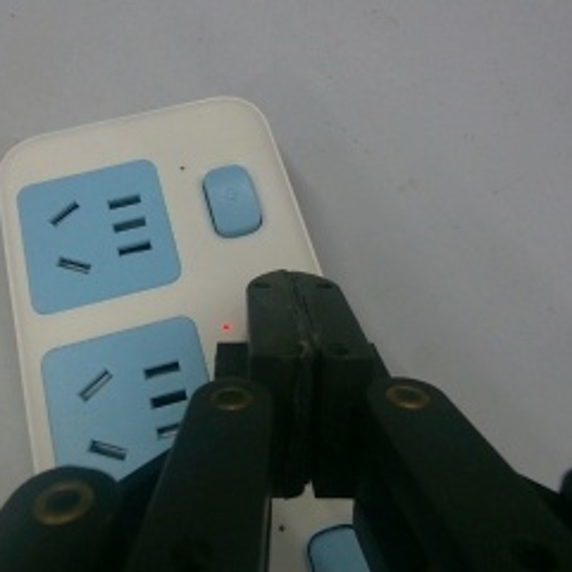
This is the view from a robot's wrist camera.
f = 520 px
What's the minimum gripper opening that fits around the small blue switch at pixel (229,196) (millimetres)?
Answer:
11 millimetres
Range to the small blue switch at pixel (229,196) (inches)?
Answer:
4.8 inches
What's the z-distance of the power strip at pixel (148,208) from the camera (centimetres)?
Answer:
12.2 centimetres
